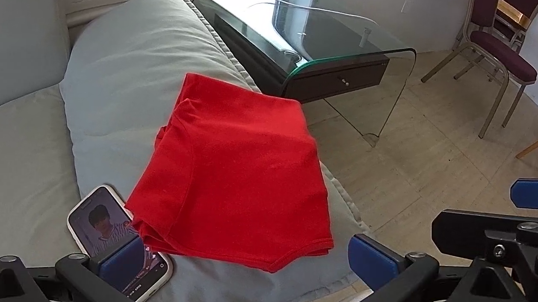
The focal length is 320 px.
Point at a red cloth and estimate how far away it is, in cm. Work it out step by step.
Pixel: (230, 185)
Opposite edges: (152, 156), (326, 203)
Size in pixels = √((326 - 152)² + (203 - 156)²) = 180 px
Physical size ≈ 19.8 cm
Distance = focal length × physical size / size in pixels = 320 × 19.8 / 180 = 35.2 cm
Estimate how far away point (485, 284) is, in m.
0.072
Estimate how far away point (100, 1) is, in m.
0.691
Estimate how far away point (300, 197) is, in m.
0.327
